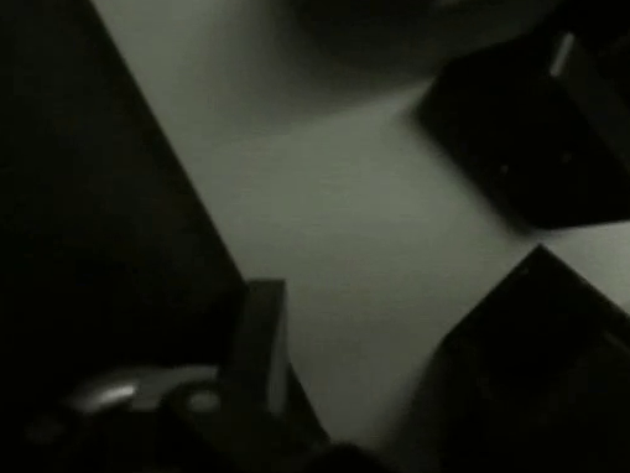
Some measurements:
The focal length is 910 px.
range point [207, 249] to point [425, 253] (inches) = 2
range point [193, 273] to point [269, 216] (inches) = 1
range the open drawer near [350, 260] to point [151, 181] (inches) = 2
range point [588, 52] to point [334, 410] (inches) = 4
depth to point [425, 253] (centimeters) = 19
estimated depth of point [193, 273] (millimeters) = 168
